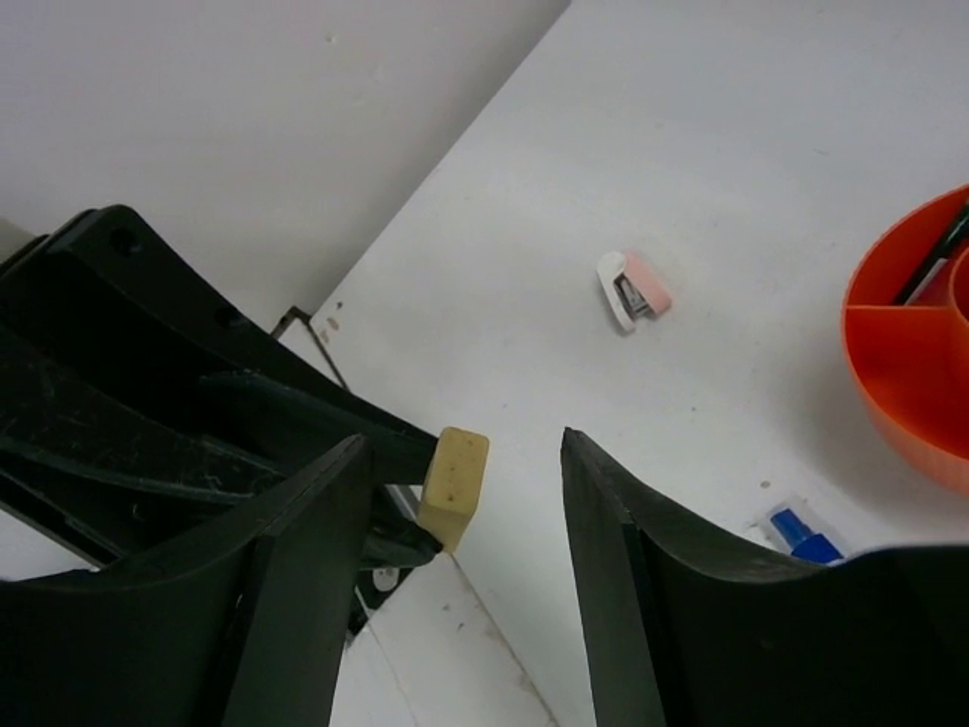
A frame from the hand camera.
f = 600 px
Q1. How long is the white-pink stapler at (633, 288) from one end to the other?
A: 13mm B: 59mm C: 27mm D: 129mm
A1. B

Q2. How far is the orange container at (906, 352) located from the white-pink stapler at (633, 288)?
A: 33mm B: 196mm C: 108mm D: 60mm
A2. B

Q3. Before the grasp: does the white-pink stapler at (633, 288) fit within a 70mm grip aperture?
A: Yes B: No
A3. A

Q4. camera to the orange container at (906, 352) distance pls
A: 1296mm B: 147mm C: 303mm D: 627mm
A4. C

